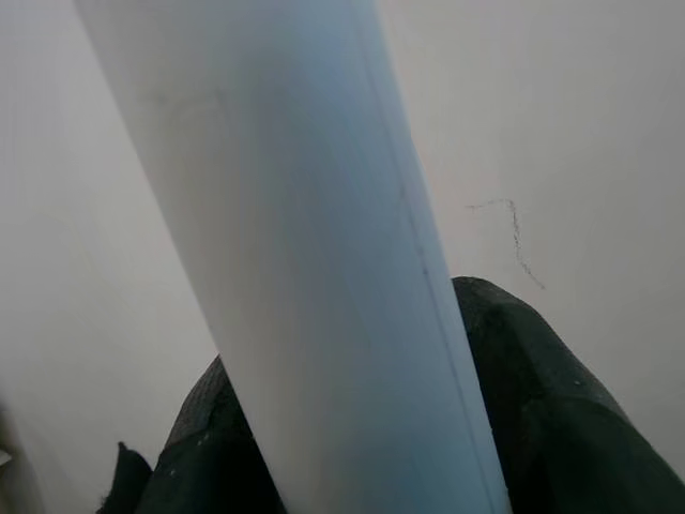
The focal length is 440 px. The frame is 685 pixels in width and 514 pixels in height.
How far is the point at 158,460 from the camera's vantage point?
61 millimetres

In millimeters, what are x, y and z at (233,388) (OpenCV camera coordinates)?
(-16, 18, 60)

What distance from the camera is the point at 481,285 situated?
0.081 metres

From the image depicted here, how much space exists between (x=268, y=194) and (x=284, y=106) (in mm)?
11

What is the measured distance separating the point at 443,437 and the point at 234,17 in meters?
0.058

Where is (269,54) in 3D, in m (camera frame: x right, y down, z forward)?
(-0.009, -0.024, 0.053)

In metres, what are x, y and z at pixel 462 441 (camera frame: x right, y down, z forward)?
(0.016, 0.025, 0.059)

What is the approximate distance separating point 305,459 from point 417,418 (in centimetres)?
1.6

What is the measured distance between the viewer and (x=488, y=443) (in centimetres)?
6.1

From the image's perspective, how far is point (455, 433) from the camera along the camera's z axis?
2.29 inches

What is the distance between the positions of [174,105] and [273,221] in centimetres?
1.9

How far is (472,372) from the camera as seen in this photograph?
61 mm

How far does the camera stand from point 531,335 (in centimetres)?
6.6

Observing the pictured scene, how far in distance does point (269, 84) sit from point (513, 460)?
5.9cm

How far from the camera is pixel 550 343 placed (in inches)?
2.57

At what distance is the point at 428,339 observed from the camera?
2.26 inches

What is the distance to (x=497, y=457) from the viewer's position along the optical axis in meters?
0.062
